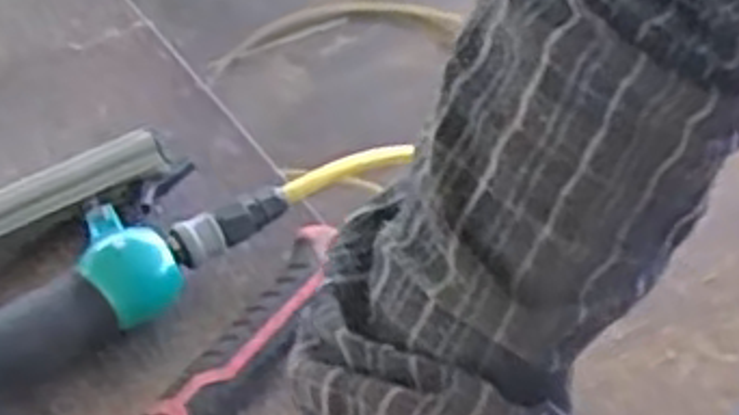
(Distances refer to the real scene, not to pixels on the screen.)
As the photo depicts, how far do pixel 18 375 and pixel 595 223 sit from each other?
31.9 cm

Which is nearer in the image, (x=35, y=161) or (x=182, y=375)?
(x=182, y=375)

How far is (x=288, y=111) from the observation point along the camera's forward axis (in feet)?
5.556

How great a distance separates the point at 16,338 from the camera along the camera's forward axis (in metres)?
0.590

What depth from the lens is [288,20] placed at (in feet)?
6.377

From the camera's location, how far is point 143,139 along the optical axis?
2.257 feet

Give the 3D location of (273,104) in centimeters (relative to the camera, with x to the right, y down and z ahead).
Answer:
(-13.7, -14.6, 172.8)

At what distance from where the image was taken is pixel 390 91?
1.696 metres

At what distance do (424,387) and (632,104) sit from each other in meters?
0.115

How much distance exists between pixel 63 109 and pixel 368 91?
976mm

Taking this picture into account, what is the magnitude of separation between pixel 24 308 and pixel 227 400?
11.2cm

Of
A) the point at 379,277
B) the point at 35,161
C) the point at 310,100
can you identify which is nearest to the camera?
the point at 379,277

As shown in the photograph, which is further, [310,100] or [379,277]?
[310,100]

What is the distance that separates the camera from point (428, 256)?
0.428 m

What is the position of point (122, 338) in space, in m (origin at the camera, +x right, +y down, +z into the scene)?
(-0.127, 0.067, 0.615)

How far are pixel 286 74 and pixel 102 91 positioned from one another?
1083 millimetres

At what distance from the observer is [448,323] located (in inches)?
16.59

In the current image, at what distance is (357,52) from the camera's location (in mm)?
1781

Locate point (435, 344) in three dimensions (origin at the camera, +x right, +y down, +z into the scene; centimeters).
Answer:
(2.3, 4.8, 42.3)

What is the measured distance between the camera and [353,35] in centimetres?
187.0

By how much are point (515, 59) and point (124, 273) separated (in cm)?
28.5

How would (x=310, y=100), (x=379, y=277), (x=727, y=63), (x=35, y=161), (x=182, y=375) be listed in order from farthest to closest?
(x=310, y=100)
(x=35, y=161)
(x=182, y=375)
(x=379, y=277)
(x=727, y=63)
